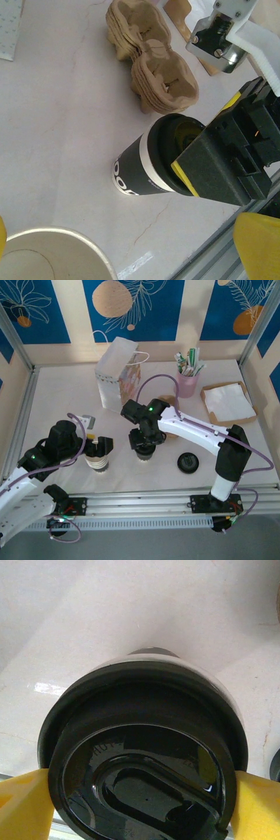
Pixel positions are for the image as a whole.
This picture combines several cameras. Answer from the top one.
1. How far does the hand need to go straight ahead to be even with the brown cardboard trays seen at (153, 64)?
32.3 centimetres along the approach axis.
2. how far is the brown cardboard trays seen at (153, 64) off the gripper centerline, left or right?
Roughly 5.8 centimetres to the right for the brown cardboard trays seen at (153, 64).
